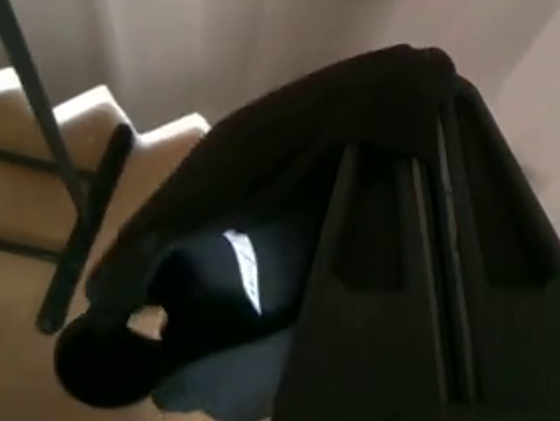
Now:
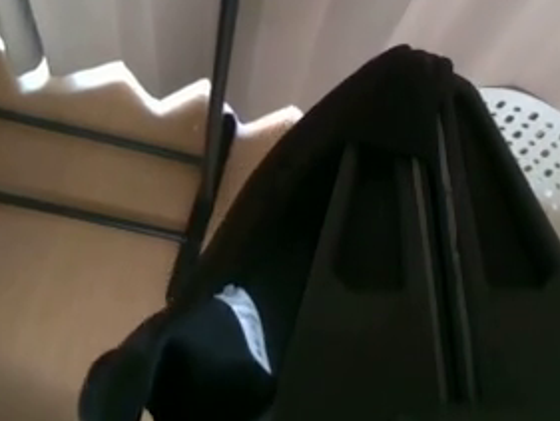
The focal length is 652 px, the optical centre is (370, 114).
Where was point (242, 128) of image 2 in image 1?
[140, 139]
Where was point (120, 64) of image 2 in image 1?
[10, 73]
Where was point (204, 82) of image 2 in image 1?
[98, 91]
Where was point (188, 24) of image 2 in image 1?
[58, 34]
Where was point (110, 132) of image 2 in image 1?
out of view
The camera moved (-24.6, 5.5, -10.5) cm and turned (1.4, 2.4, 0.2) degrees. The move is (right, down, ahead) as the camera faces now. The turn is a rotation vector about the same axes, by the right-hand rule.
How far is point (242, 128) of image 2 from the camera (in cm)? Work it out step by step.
In image 1: (140, 139)
Lens distortion: small
With the camera's turn undone = (140, 139) rotated by (-1.4, -2.4, -0.2) degrees = (109, 156)
Shift in x = 109 - 242 = -133 px
Pixels from centre = 109 - 370 = -261 px
Depth = (focal length × move right - pixels from centre × move ahead) / shift = (652 × (-24.6) - (-261) × (-10.5)) / (-133) = (-16039.2 - 2740.5) / (-133) = -18779.7 / (-133) = 141.2 cm
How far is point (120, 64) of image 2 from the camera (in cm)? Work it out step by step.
In image 1: (10, 73)
Lens distortion: small
With the camera's turn undone = (10, 73) rotated by (-1.4, -2.4, -0.2) degrees = (-26, 89)
Shift in x = -26 - 120 = -146 px
Pixels from centre = -26 - 370 = -396 px
Depth = (focal length × move right - pixels from centre × move ahead) / shift = (652 × (-24.6) - (-396) × (-10.5)) / (-146) = (-16039.2 - 4158) / (-146) = -20197.2 / (-146) = 138.3 cm
